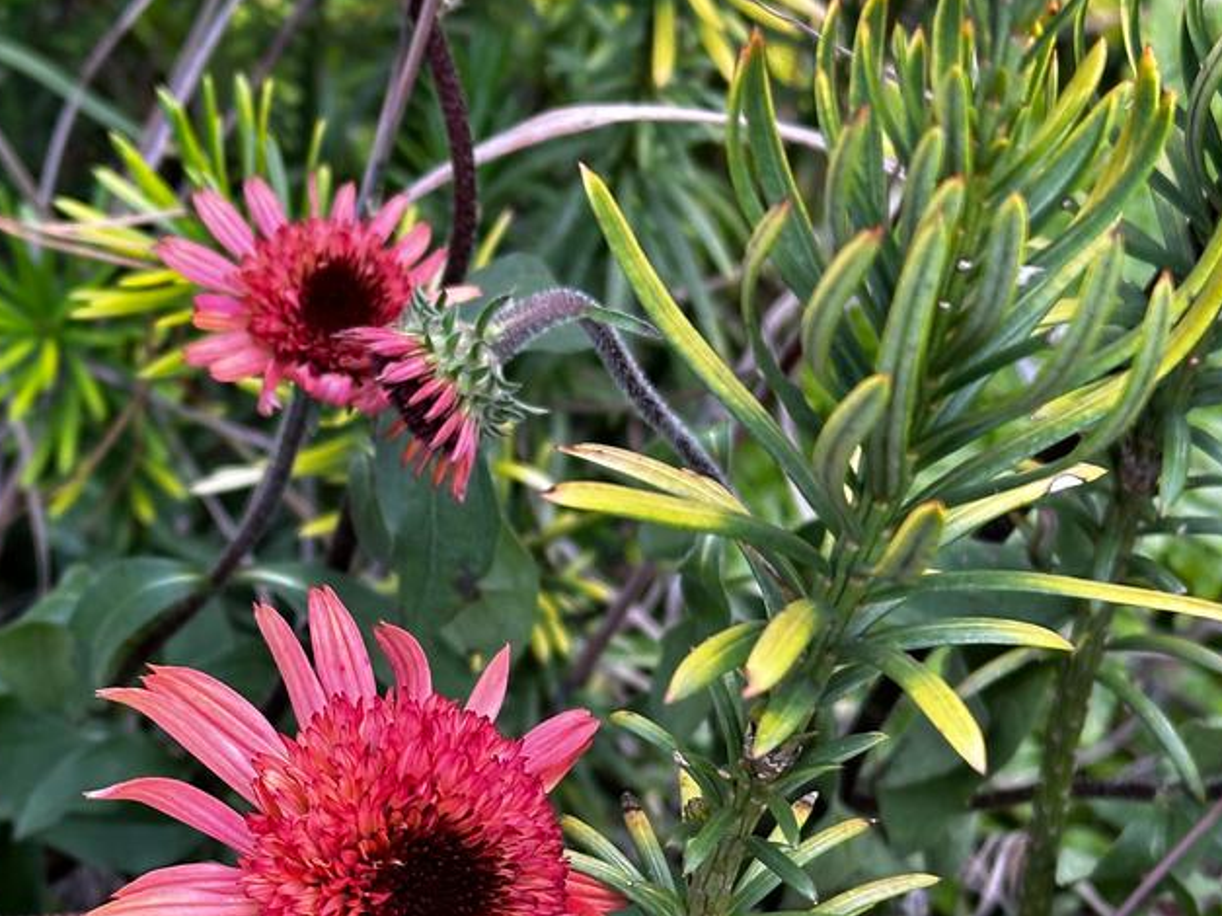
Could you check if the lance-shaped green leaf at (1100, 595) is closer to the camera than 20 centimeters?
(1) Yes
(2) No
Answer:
2
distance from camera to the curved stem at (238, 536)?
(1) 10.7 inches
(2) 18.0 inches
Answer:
2
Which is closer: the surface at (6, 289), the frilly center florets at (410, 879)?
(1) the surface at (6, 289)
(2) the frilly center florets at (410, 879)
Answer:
2
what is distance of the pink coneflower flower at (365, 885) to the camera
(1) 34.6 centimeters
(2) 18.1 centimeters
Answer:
1
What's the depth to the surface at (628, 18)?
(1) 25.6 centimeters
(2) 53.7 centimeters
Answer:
2
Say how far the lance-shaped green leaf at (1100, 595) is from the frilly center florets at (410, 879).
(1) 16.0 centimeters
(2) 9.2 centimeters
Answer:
2
